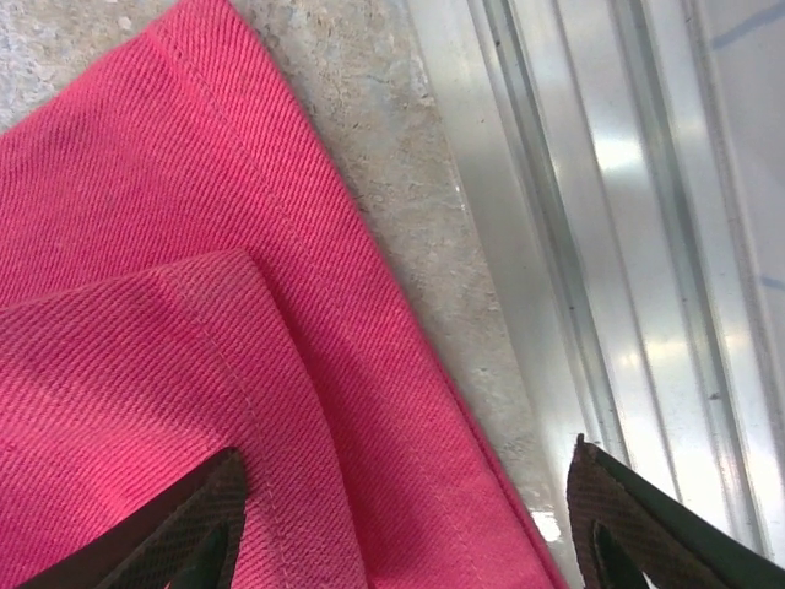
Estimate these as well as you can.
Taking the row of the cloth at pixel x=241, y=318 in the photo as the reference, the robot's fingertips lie below it.
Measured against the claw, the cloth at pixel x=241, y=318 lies left.
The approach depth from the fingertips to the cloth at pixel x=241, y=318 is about 1.2 centimetres.
